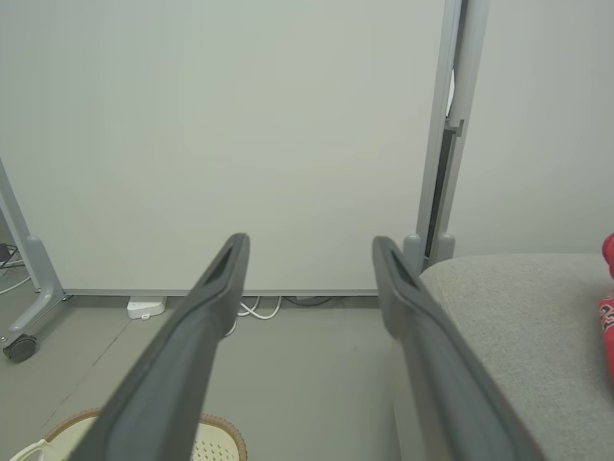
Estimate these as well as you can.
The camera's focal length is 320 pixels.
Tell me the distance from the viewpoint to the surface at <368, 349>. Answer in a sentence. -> I'd say 74 cm.
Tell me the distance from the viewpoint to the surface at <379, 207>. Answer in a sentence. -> I'd say 71 cm.
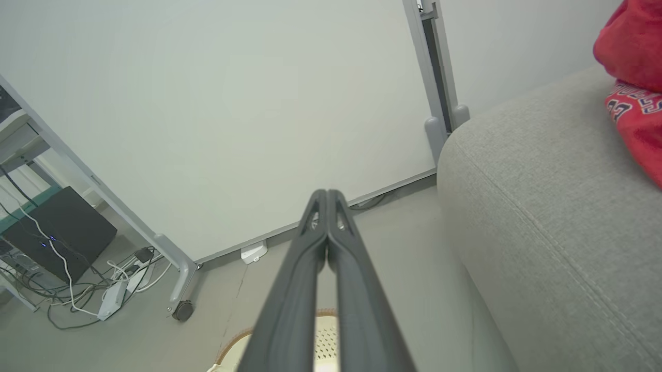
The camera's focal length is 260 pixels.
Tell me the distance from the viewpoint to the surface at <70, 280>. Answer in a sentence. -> I'd say 131 cm.
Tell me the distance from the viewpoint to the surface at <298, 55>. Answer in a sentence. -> I'd say 59 cm.
